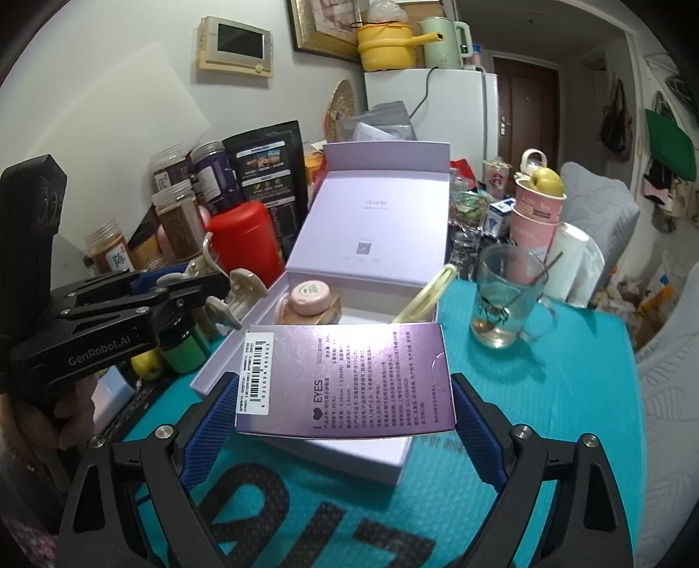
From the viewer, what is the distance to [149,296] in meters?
0.111

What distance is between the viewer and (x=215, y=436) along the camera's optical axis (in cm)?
7.9

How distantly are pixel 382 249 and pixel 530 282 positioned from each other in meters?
0.201

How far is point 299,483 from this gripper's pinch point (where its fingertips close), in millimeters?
163

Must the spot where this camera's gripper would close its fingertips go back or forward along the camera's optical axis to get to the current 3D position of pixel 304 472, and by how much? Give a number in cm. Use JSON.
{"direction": "forward", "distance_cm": 8.6}

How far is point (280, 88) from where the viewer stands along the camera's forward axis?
0.571 m

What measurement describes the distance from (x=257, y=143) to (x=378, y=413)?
0.457m

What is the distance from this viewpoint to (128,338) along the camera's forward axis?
3.40 inches

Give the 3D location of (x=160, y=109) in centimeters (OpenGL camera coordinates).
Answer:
(-31.5, 32.5, -29.4)

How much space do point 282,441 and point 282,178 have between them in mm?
397

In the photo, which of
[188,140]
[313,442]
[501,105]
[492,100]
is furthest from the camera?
[501,105]

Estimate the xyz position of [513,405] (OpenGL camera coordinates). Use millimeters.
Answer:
(187, -119, -236)

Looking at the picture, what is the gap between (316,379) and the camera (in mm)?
104

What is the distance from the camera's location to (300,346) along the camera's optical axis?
0.369 feet

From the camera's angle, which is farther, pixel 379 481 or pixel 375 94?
pixel 375 94

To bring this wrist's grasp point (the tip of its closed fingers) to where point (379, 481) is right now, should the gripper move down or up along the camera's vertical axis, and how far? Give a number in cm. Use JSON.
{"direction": "down", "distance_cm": 12.9}

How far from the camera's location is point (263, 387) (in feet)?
0.337

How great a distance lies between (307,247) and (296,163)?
0.160 m

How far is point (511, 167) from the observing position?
2.069ft

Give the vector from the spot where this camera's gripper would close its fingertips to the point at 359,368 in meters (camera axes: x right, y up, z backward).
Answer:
(0.005, 0.008, 0.023)

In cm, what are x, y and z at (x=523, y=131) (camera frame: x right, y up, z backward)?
(235.5, 218.2, -243.3)

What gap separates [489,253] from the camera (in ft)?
0.939

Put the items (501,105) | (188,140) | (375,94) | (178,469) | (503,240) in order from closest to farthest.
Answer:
(178,469) < (188,140) < (503,240) < (375,94) < (501,105)

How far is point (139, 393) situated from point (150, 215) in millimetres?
297

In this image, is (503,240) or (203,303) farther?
(503,240)

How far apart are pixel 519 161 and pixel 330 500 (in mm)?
4007

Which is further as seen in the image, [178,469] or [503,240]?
[503,240]
